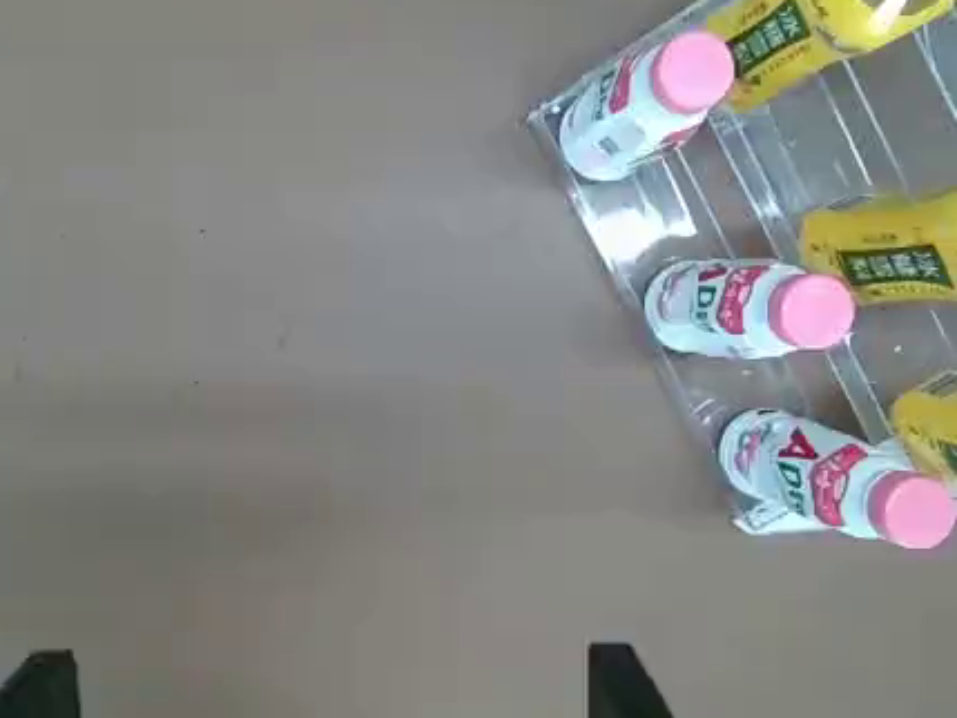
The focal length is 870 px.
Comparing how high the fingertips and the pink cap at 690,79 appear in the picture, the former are lower.
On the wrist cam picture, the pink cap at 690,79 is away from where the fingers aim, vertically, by 158 mm up.
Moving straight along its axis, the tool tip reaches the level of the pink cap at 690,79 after 303 mm.
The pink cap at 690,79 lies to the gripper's right.
